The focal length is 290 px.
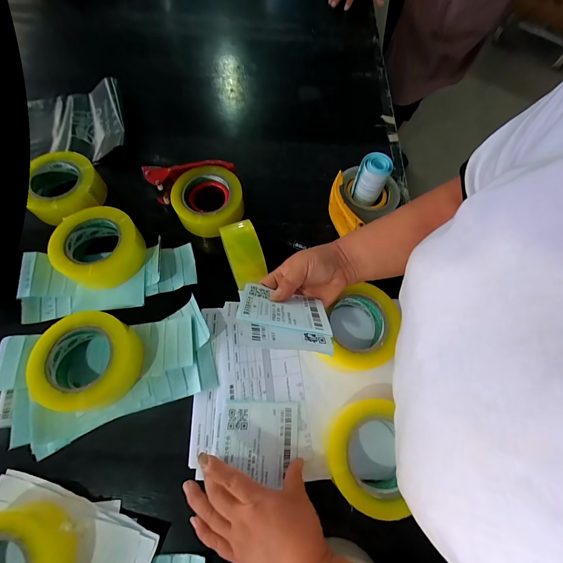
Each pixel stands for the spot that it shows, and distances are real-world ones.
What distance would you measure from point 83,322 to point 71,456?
0.176 meters

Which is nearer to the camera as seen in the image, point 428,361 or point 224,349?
point 428,361

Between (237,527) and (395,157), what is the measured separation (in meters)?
0.756

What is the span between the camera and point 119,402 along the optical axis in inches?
16.33

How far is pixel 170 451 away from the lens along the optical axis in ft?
1.310

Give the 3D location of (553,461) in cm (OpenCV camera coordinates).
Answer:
(14.2, 9.4, 15.3)

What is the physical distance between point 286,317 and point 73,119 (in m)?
0.663

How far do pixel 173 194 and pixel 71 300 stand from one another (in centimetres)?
23.8

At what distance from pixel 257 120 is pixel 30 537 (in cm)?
96.2

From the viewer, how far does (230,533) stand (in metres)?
0.312

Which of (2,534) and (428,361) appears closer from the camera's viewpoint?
(428,361)

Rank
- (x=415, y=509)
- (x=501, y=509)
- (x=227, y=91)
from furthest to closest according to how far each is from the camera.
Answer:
(x=227, y=91) → (x=415, y=509) → (x=501, y=509)

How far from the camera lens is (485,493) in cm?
17.8

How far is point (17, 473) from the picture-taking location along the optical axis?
378mm

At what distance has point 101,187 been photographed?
1.731 feet

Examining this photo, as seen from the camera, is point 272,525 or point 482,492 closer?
point 482,492

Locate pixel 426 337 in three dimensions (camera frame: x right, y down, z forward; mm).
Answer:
(124, 48, 251)

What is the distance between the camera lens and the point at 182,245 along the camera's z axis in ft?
1.725

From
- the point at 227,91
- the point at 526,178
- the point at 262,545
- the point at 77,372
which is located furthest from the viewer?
the point at 227,91

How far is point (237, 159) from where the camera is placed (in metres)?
0.615

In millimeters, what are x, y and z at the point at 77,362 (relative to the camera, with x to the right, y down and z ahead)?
(-297, 118, 426)

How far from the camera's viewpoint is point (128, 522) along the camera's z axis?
362mm

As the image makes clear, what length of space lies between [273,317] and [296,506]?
205mm
